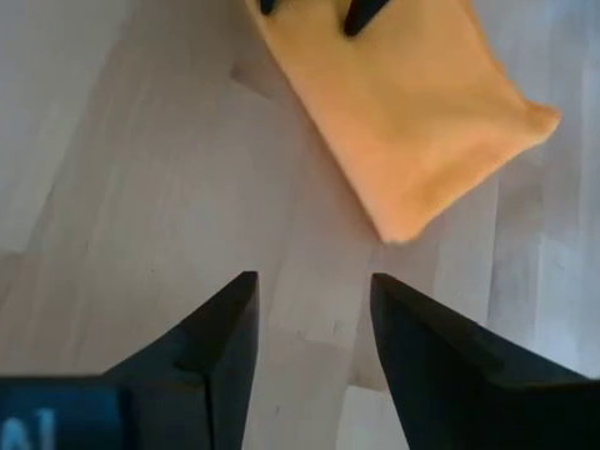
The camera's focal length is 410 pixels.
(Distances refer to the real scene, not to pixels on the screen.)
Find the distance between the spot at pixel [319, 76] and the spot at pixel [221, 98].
5.6 cm
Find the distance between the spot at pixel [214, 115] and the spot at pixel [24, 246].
8.9 cm
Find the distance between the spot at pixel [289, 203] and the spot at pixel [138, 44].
9.2 cm
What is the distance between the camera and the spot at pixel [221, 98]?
17.8 cm
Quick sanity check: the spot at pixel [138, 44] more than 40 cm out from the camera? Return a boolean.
false
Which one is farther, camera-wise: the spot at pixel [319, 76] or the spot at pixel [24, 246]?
the spot at pixel [319, 76]
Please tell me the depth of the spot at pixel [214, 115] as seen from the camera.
17.5 cm
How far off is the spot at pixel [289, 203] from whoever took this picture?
18.8 cm
